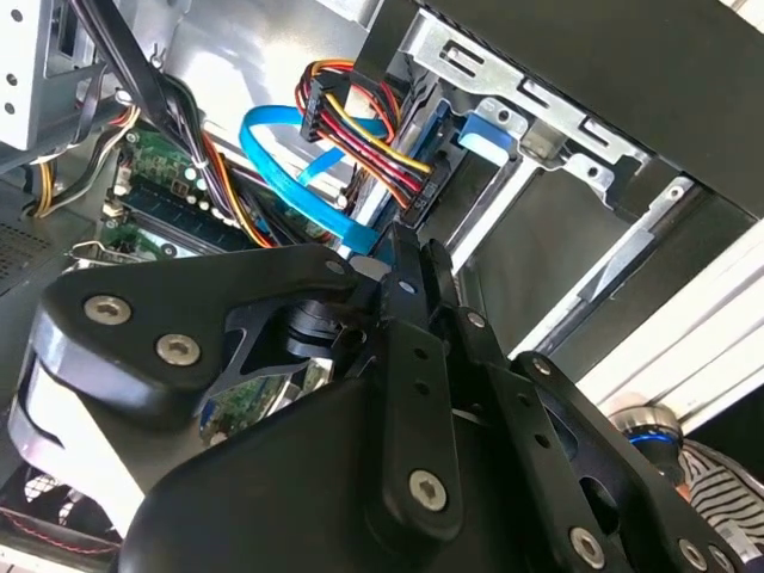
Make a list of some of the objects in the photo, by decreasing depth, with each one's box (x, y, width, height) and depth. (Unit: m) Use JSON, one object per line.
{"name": "green circuit board", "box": [202, 363, 123, 82], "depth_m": 0.444}
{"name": "green circuit board", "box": [100, 222, 71, 38], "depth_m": 0.349}
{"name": "green circuit board", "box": [130, 130, 62, 59], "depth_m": 0.319}
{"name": "blue flat cable", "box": [297, 148, 48, 37], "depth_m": 0.260}
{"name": "multicolored power cable", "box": [295, 60, 136, 148], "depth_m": 0.166}
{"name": "blue flat cable", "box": [240, 106, 141, 148], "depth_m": 0.164}
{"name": "metal drive bracket", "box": [401, 10, 247, 155], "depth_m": 0.132}

